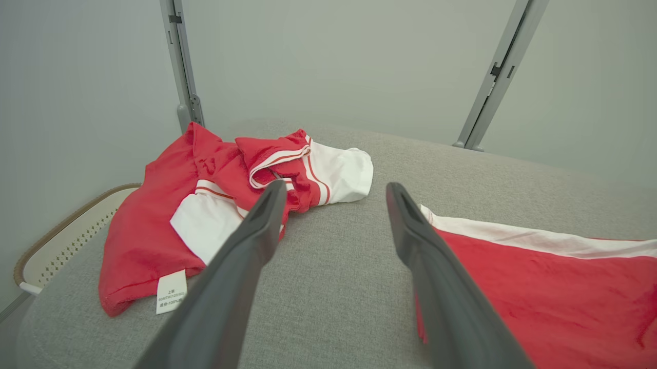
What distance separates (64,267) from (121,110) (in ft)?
1.627

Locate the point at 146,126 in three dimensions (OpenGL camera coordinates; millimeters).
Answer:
(-505, 138, -684)

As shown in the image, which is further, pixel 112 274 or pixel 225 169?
pixel 225 169

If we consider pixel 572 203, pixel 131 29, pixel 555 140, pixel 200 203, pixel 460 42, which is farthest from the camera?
pixel 555 140

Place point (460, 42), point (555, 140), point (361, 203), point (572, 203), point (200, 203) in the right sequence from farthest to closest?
point (555, 140) → point (460, 42) → point (572, 203) → point (361, 203) → point (200, 203)

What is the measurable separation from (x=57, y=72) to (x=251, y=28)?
1.624 feet

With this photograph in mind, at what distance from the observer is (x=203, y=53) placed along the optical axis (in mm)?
829

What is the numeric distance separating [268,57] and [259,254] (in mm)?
846

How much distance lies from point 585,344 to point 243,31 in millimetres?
955

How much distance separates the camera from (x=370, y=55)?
748 millimetres

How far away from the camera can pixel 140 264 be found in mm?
219

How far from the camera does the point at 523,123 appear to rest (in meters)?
0.773

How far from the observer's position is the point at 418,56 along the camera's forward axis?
0.728 metres

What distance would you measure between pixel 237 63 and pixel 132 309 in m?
0.803

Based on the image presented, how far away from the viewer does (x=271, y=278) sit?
235mm

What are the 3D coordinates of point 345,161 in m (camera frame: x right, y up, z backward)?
(0.025, 0.021, -0.357)

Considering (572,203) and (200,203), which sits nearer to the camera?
(200,203)

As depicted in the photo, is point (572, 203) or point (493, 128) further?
point (493, 128)

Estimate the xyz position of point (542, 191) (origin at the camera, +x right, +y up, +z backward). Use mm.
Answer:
(346, -25, -394)

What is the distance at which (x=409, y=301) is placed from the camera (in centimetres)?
23.0

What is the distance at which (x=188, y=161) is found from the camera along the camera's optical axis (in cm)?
36.9

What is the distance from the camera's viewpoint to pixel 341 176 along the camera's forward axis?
1.062 ft

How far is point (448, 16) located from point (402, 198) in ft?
2.553
